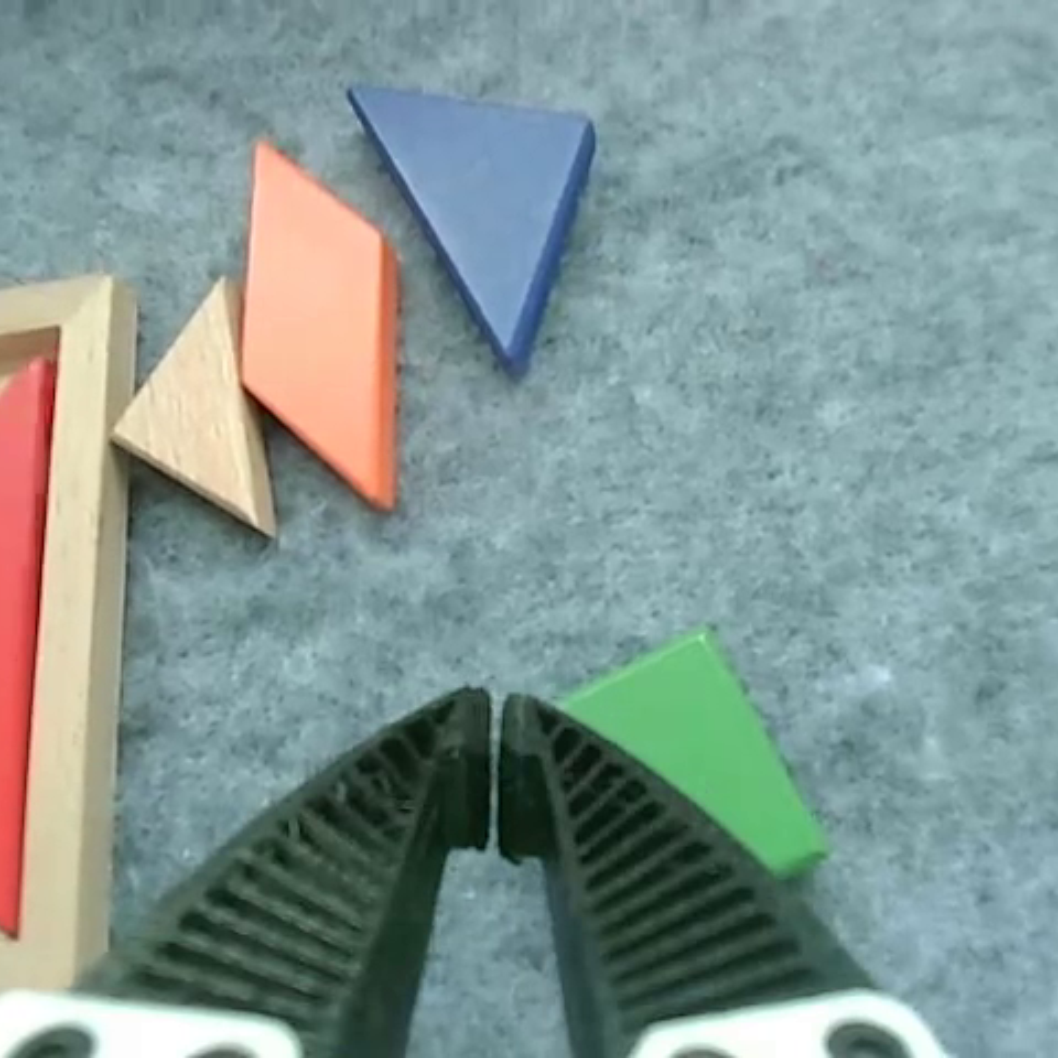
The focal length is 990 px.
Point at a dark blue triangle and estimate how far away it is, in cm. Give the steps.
Location: (492, 175)
Edge pixels: (429, 235), (593, 139)
Apparent size = √((593 - 429)² + (235 - 139)²) = 190 px
True size ≈ 3.3 cm
Distance = focal length × true size / apparent size = 990 × 3.3 / 190 = 17.2 cm
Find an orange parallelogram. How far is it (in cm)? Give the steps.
Location: (320, 276)
Edge pixels: (243, 325), (395, 327)
Apparent size = √((395 - 243)² + (327 - 325)²) = 152 px
True size ≈ 2.6 cm
Distance = focal length × true size / apparent size = 990 × 2.6 / 152 = 16.9 cm
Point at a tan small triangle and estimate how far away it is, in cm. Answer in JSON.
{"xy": [188, 419], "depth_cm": 16.6}
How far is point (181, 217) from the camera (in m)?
0.191
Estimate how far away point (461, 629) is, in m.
0.157
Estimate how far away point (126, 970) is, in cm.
8.1
